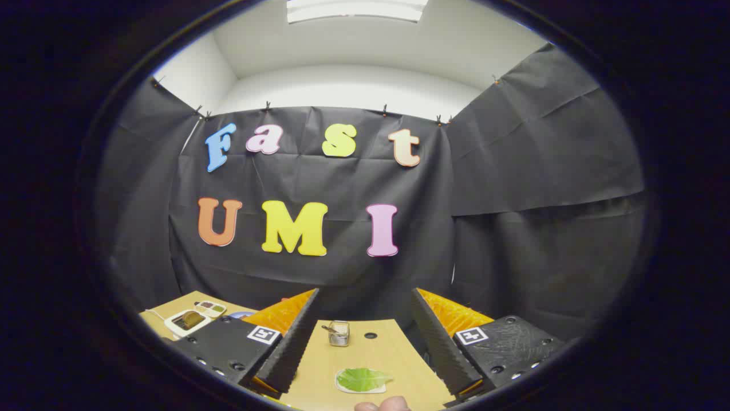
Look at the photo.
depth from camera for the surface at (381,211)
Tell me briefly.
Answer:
That's 963 millimetres.
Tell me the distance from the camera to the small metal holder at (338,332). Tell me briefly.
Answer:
Roughly 557 millimetres from the viewpoint.
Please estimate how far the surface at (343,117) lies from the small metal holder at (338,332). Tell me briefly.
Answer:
It comes to 1294 millimetres.
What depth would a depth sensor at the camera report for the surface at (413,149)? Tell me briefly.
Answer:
1043 millimetres.
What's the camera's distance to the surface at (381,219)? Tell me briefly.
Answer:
Around 957 millimetres.
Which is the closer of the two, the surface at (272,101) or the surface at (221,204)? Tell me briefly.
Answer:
I'd say the surface at (221,204).
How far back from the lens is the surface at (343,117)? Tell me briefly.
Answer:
Its depth is about 1025 millimetres.
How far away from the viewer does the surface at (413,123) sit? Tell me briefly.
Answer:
It's about 1064 millimetres away.
